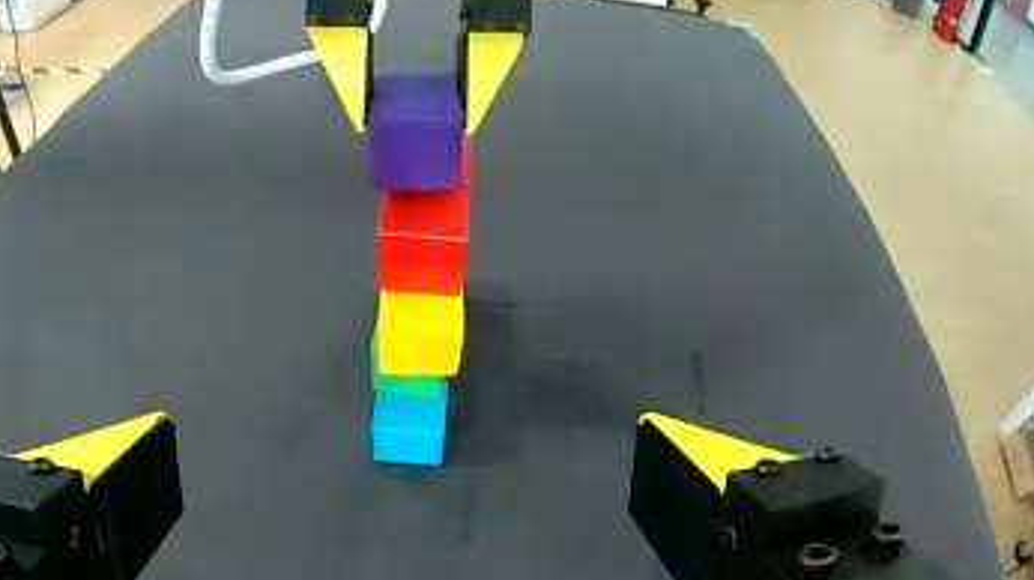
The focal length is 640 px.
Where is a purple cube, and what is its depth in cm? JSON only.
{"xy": [416, 130], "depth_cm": 20.5}
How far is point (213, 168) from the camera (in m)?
0.43
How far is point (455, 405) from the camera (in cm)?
29.2
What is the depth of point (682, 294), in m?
0.35
